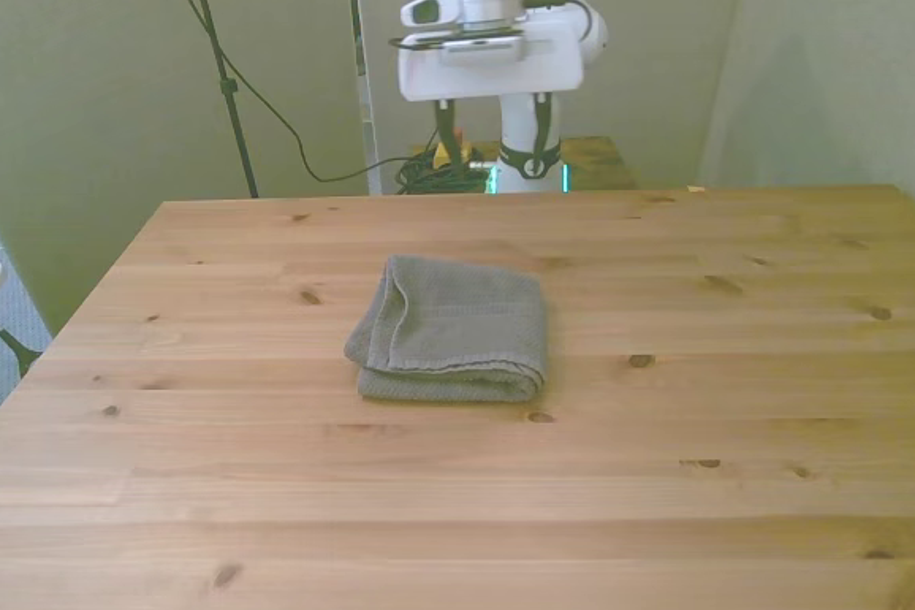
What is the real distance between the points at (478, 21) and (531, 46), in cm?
6.6
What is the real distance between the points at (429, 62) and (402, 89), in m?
0.043
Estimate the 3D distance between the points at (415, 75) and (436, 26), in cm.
6.1
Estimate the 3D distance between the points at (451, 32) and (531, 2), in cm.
8.8
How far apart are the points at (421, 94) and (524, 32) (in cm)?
12.9
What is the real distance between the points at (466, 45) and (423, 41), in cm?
4.6
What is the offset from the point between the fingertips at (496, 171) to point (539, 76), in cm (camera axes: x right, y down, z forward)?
3.9, -9.4, -6.9
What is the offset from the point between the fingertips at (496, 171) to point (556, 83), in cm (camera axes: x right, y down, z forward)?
5.8, -8.7, -6.9
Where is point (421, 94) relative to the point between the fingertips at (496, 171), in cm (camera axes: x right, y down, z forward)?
-8.7, -8.2, -4.0
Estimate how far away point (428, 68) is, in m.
0.685
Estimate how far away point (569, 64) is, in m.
0.659
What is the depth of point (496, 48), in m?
0.667
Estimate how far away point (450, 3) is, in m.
0.635
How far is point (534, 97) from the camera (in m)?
0.685
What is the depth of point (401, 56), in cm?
68.0
